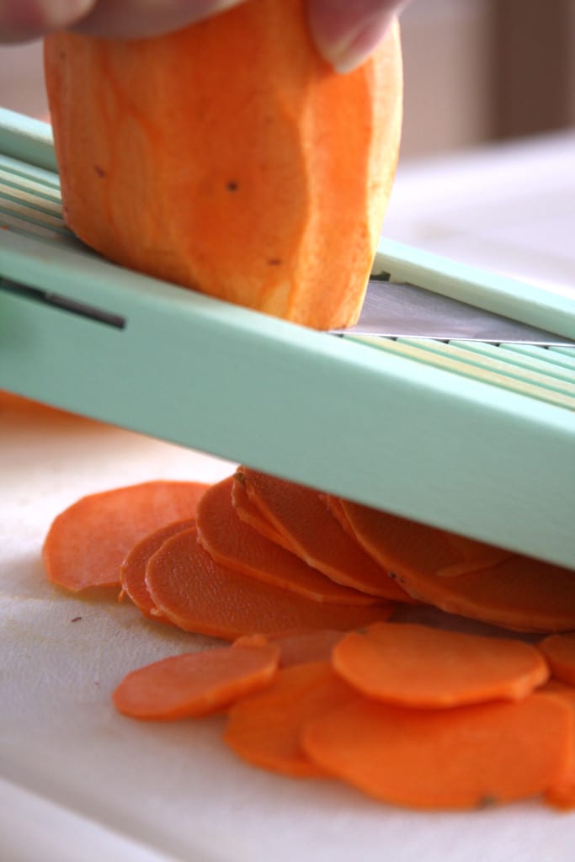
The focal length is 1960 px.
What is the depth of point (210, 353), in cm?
42.4
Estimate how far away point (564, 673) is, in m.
0.453
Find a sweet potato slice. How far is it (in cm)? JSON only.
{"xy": [237, 598], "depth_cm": 48.4}
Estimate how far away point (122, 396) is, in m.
0.425
